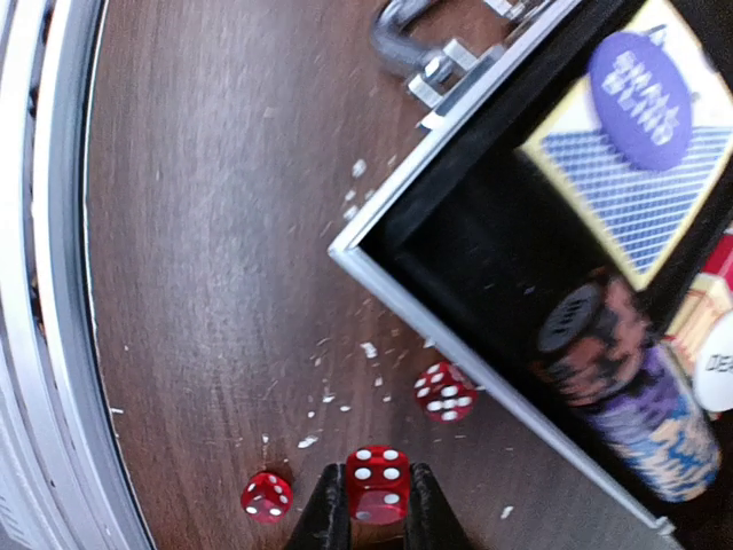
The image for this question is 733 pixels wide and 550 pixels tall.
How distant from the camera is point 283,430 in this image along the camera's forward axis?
0.140 meters

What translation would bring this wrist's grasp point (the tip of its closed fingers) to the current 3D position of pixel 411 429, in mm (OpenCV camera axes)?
(14, 6, 50)

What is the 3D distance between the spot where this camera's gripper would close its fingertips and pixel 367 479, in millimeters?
13

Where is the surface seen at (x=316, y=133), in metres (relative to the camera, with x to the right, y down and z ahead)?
(-0.018, -0.045, 0.120)

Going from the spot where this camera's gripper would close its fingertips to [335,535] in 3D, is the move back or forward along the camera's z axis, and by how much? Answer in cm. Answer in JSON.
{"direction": "back", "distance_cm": 3.1}

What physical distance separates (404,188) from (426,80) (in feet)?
0.100

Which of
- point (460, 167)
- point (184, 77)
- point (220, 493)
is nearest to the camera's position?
point (460, 167)

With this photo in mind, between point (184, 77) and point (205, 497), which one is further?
point (205, 497)

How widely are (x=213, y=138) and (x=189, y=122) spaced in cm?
1.1

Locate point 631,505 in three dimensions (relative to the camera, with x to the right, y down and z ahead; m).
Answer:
(0.112, 0.101, 0.120)

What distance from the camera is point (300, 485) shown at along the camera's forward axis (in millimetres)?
146

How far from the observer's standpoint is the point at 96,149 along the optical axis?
11.5cm

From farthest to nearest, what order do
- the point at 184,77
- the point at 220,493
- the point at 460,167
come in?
1. the point at 220,493
2. the point at 184,77
3. the point at 460,167

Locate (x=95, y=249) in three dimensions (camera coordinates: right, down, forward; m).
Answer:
(-0.106, -0.009, 0.123)

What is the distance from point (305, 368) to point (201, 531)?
0.372 ft

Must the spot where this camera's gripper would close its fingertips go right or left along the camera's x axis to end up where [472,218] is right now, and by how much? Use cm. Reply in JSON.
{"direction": "right", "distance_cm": 3.0}

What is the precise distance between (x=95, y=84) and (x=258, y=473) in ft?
0.556

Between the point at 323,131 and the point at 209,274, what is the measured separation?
62mm

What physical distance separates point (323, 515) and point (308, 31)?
138 millimetres

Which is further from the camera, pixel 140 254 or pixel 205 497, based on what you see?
pixel 205 497

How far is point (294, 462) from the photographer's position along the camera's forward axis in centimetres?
14.3

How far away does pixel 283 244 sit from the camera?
12.6 centimetres

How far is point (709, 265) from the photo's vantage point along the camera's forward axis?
0.380 ft

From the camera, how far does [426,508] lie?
0.225 ft

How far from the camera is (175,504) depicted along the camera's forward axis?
0.147 metres

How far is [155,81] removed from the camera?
4.42 inches

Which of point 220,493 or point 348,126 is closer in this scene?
point 348,126
